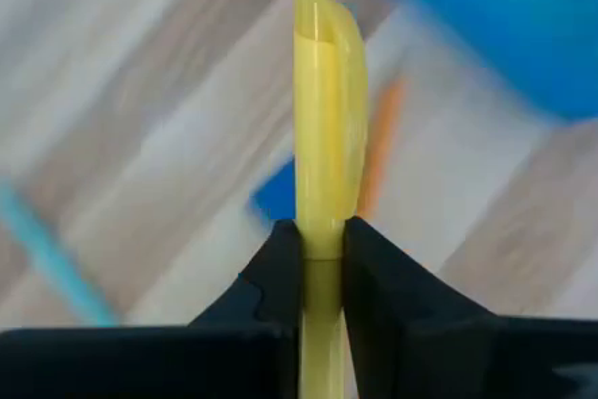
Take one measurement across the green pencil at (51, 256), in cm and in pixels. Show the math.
Real size ≈ 1.4 cm
Edge pixels: (37, 268), (63, 247)
Apparent size = √((63 - 37)² + (268 - 247)²) = 33 px
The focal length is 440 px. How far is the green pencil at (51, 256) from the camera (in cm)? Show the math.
Depth = focal length · real size / apparent size = 440 · 1.4 / 33 = 18.7 cm
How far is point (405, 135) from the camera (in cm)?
19.5
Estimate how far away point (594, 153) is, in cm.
19.6
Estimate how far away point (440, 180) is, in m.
0.192
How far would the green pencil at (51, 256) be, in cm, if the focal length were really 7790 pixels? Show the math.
Depth = focal length · real size / apparent size = 7790 · 1.4 / 33 = 330.5 cm
